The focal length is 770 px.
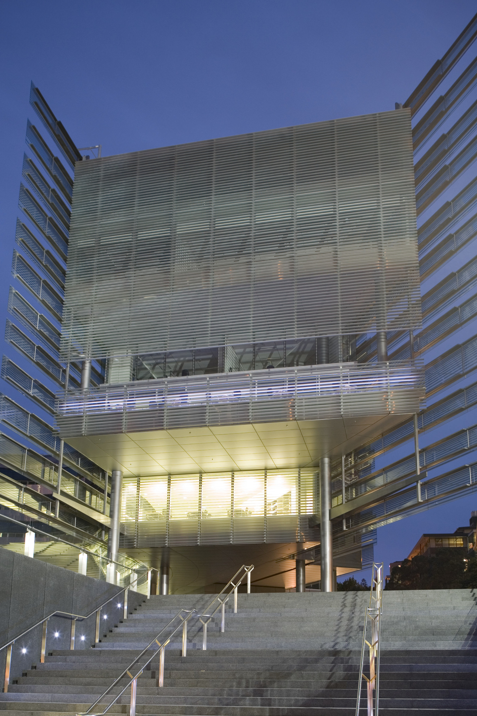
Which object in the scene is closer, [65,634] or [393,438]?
[65,634]

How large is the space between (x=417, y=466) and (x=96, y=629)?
1079 cm

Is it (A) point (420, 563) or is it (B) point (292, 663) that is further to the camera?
(A) point (420, 563)

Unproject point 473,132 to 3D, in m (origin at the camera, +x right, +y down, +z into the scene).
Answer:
(7.30, -6.97, 23.68)

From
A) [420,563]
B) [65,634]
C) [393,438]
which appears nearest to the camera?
[65,634]

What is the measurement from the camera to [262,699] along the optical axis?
9964mm

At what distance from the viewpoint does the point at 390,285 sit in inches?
879

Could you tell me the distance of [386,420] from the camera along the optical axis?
2178cm

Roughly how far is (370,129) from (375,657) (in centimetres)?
1909

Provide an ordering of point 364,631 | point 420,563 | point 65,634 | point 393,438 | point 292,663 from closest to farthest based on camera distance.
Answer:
1. point 364,631
2. point 292,663
3. point 65,634
4. point 393,438
5. point 420,563

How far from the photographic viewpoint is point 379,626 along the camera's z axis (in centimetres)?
1256

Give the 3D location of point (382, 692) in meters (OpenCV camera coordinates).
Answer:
(1.85, 4.30, 9.93)

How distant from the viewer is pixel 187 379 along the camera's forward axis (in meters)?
22.9

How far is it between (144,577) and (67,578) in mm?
4496

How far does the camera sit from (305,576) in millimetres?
27724

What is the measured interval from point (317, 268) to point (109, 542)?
11226 mm

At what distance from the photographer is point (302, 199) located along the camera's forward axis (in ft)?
79.3

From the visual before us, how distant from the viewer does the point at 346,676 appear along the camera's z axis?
1051 cm

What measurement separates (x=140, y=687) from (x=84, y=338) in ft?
49.7

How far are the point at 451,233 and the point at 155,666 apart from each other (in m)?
16.2

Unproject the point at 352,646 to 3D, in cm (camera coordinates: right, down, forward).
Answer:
(186, 471, 1261)

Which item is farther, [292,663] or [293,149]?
[293,149]

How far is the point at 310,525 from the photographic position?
24715 millimetres
